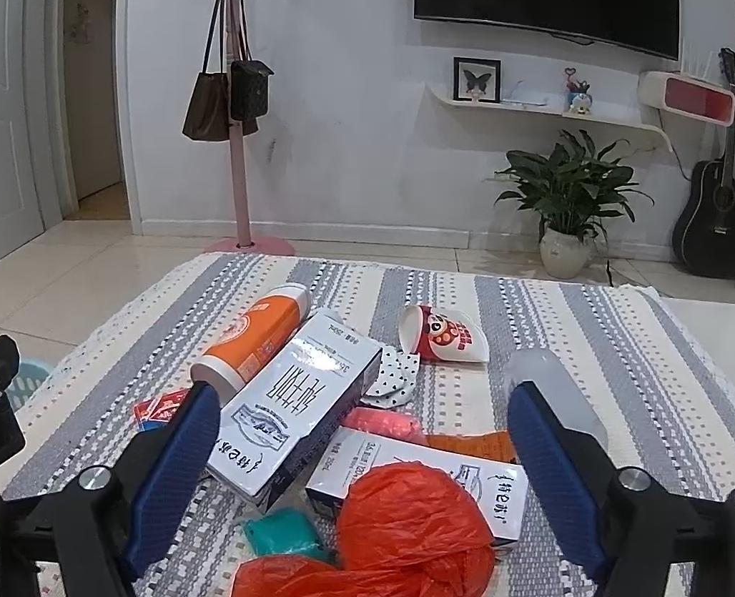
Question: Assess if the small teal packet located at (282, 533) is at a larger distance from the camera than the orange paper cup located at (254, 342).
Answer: No

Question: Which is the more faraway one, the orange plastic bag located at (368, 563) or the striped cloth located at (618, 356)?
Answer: The striped cloth

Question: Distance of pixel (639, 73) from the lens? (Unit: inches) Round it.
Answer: 53 inches

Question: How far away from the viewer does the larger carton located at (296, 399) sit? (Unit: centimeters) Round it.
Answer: 26 centimeters

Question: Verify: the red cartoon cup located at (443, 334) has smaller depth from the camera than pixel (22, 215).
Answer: Yes

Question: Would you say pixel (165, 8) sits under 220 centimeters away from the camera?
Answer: Yes

